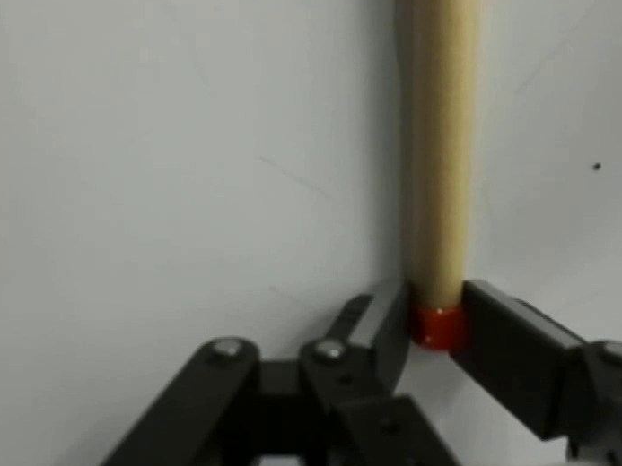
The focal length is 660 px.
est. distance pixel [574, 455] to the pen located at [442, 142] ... 72 millimetres
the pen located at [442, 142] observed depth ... 145 millimetres
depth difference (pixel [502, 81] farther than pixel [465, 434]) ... 55 millimetres
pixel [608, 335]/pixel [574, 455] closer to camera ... pixel [574, 455]
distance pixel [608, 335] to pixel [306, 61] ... 102 millimetres
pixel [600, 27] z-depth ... 147 millimetres
